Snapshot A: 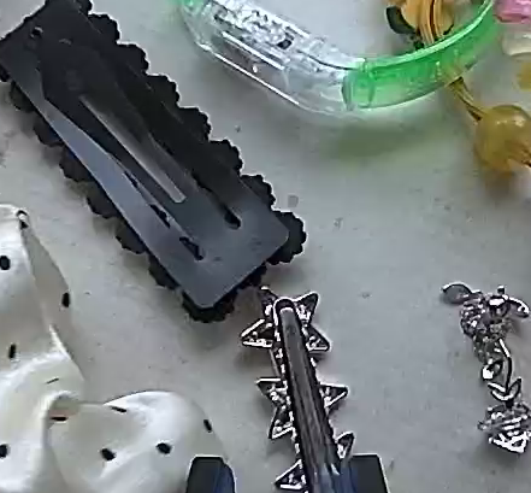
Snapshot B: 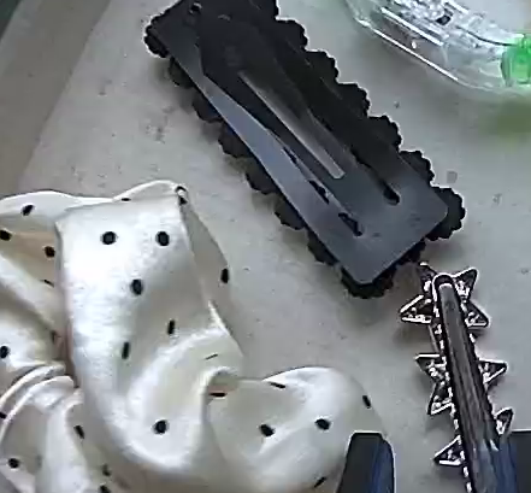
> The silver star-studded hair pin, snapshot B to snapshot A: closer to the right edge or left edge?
Left edge.
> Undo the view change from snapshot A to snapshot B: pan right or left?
Right.
